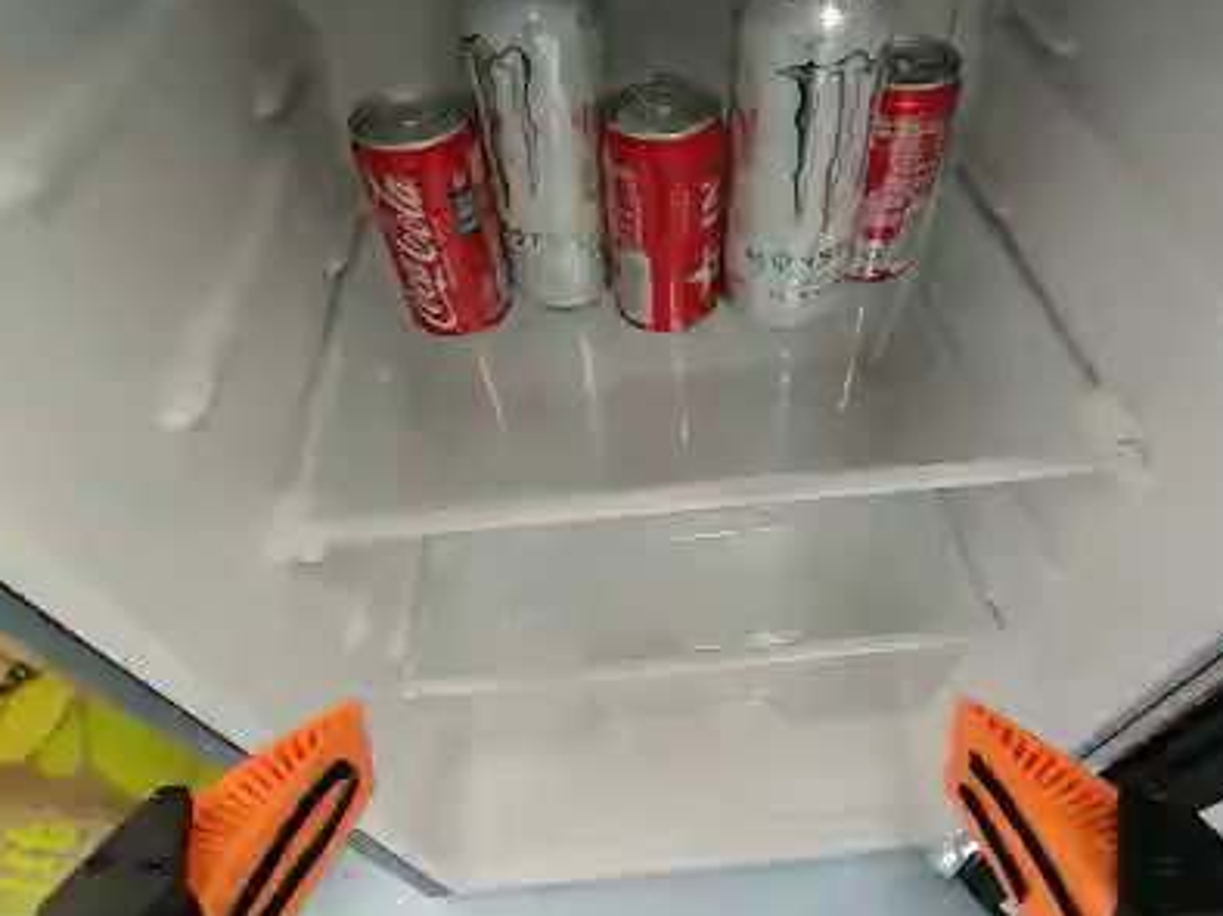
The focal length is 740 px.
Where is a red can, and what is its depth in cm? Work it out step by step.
Location: (429, 215)
Endpoints: (383, 224), (483, 202)
Span in the image = √((483 - 383)² + (224 - 202)²) = 102 px
Physical span ≈ 4.7 cm
Distance = focal length · physical span / span in the image = 740 · 4.7 / 102 = 34.1 cm
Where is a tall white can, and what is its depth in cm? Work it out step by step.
Location: (535, 122)
Endpoints: (480, 123), (598, 121)
Span in the image = √((598 - 480)² + (123 - 121)²) = 118 px
Physical span ≈ 5.3 cm
Distance = focal length · physical span / span in the image = 740 · 5.3 / 118 = 33.2 cm
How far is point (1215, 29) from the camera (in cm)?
26.5
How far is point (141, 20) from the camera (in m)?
0.256
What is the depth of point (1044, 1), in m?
0.360
